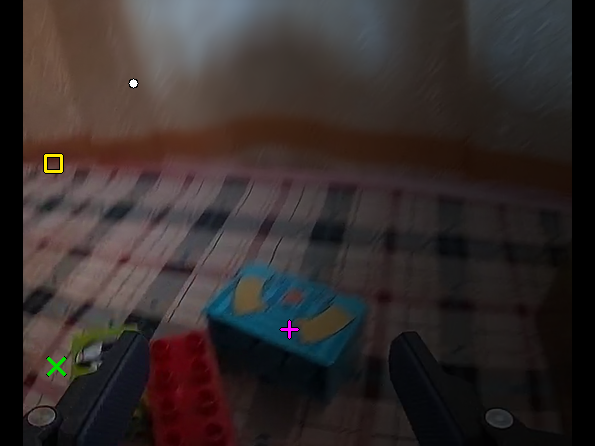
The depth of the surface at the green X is 16.7 cm.
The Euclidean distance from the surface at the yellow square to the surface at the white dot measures 15.6 cm.
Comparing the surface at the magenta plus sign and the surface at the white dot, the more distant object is the surface at the white dot.
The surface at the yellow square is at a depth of 37.4 cm.
